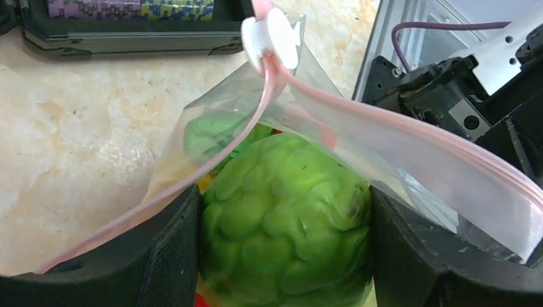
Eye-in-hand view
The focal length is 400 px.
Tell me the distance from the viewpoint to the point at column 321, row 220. 11.7 centimetres
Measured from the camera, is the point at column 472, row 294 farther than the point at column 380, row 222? nope
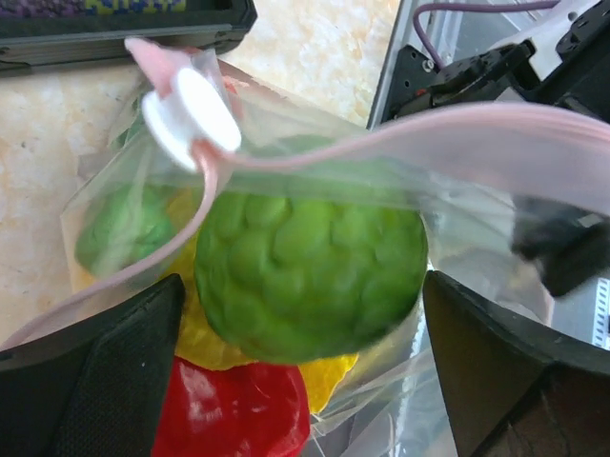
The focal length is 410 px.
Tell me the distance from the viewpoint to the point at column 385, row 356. 41.2 centimetres
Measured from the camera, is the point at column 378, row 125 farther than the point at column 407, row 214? yep
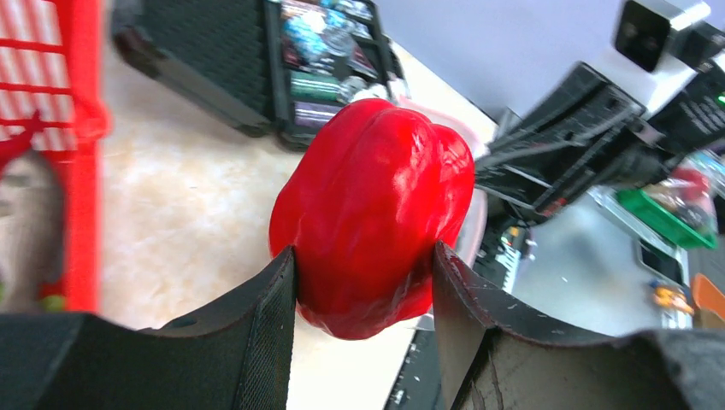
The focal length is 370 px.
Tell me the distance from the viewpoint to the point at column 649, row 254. 84.3 centimetres
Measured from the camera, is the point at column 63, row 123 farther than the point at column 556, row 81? nope
